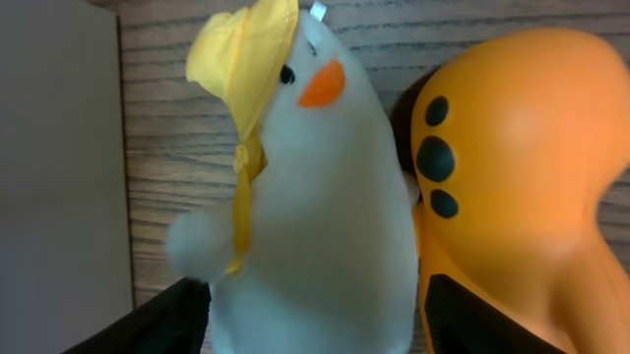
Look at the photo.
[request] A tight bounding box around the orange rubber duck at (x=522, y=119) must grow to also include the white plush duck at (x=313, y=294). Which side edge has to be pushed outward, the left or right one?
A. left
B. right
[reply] A
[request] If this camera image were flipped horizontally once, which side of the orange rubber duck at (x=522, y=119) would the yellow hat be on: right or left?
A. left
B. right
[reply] B
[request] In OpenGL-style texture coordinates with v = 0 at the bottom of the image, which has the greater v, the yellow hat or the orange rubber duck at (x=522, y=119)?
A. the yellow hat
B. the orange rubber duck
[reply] A
